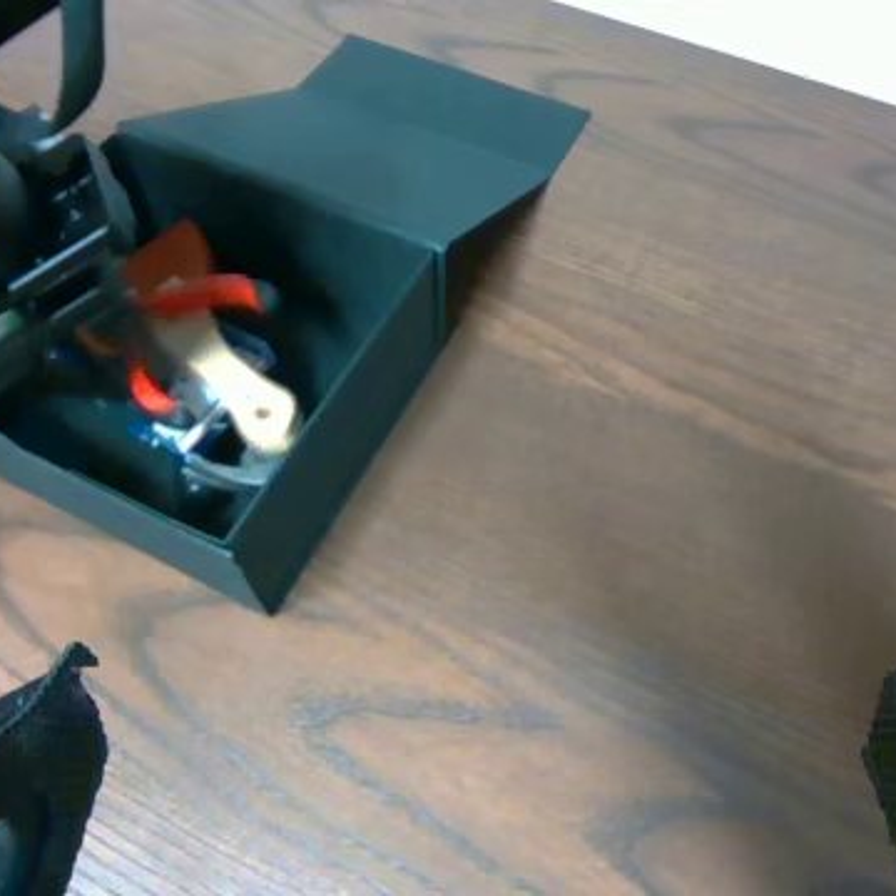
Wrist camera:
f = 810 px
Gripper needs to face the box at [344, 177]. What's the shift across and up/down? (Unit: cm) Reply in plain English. It needs 7.7 centimetres left and 2.0 centimetres up.
